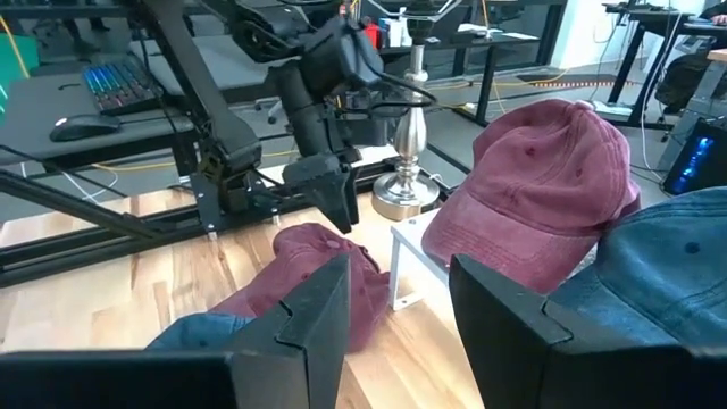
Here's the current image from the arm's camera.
Q1. Right or left: which way to slide the gripper toward the maroon cap at <307, 244>?
A1. Left.

Q2. How far apart sideways are the gripper tips and the hat at <546, 191>, and in what direction?
A2. 0.154 m right.

Q3. How far is the maroon cap at <307, 244> beyond where the jaws currently end, along the gripper axis?
A3. Approximately 0.311 m.

Q4. What's the depth of the hat at <546, 191> in this frame?
A4. Approximately 0.343 m.

